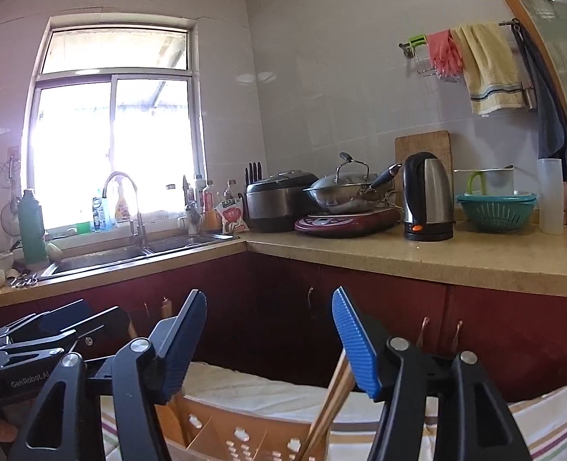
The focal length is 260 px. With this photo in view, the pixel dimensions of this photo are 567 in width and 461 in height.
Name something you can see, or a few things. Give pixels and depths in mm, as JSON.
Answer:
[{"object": "countertop", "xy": [442, 259], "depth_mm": 439}, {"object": "holder", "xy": [233, 434], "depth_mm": 204}]

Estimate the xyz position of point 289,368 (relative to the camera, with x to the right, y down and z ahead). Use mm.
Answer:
(30, 521, 866)

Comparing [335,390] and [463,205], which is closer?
[335,390]

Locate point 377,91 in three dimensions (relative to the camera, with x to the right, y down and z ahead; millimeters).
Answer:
(438, -632, 988)

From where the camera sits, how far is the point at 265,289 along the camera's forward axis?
908 mm

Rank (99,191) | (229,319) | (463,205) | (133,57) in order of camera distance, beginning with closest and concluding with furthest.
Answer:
(463,205) < (229,319) < (99,191) < (133,57)

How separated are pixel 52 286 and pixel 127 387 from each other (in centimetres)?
76.3

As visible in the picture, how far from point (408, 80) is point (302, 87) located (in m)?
0.663

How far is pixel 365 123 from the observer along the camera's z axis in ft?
3.550

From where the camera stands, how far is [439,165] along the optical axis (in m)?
0.570

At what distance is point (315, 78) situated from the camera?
4.071 ft

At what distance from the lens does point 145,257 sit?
2.533 feet

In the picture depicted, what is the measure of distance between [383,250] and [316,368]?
457 mm

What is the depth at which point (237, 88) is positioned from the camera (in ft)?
5.072

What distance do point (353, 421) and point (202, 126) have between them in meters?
1.565

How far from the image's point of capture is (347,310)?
10.1 centimetres

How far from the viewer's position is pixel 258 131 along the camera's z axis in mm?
1661

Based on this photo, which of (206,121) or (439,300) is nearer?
(439,300)
